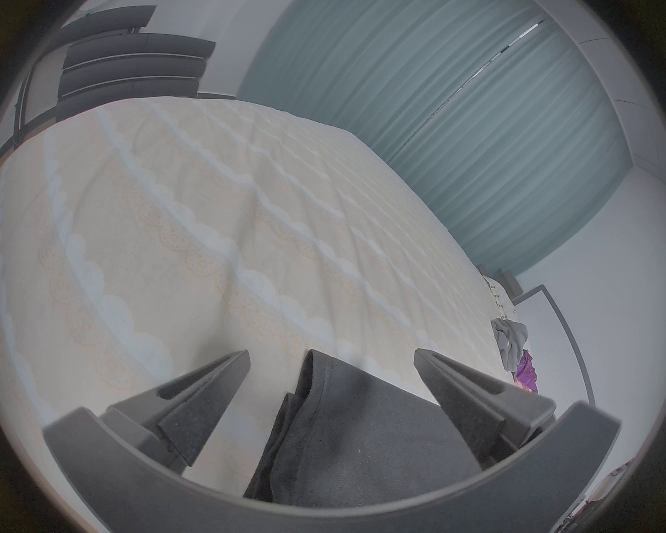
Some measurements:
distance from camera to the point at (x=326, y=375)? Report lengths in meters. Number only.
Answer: 0.100
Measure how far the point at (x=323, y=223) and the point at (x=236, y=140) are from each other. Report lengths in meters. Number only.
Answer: 0.172
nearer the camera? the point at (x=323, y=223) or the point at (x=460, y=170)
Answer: point at (x=323, y=223)
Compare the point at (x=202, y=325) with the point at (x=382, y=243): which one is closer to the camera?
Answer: point at (x=202, y=325)
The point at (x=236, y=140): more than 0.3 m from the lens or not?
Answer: No.
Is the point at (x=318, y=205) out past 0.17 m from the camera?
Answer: Yes.
